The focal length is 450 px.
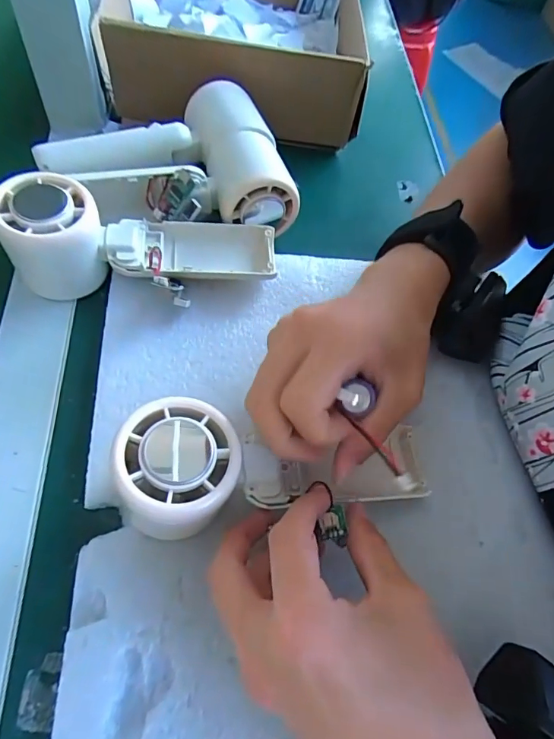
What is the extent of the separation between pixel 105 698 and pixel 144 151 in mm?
325

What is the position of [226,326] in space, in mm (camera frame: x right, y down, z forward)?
(-33, -27, 295)

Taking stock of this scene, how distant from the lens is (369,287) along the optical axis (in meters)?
0.261

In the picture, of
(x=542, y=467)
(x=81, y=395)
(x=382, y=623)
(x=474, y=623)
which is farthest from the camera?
(x=81, y=395)

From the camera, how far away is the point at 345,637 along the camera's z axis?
142 millimetres

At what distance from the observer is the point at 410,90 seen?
1.681 ft

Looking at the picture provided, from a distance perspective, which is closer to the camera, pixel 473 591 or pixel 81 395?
pixel 473 591

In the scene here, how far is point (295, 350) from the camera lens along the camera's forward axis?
0.201m

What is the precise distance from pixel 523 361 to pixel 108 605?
24.8 centimetres

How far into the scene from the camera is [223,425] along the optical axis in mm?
206

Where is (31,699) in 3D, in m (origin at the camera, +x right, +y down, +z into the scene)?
(-0.109, 0.148, 0.194)

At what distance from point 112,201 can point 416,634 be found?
305 mm

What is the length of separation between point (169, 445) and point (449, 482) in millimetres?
163

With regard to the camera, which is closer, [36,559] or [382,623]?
[382,623]

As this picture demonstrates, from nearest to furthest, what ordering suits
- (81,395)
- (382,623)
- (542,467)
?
1. (382,623)
2. (542,467)
3. (81,395)

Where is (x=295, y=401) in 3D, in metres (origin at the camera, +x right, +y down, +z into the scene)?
(0.008, 0.014, 0.189)

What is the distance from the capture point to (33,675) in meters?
0.198

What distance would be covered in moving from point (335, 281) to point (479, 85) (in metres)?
2.469

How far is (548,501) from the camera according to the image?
0.795 ft

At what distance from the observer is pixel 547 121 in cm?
28.6

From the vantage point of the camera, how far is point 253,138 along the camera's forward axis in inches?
12.69

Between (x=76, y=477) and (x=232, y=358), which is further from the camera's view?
(x=232, y=358)

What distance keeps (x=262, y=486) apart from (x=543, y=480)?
15.9 centimetres
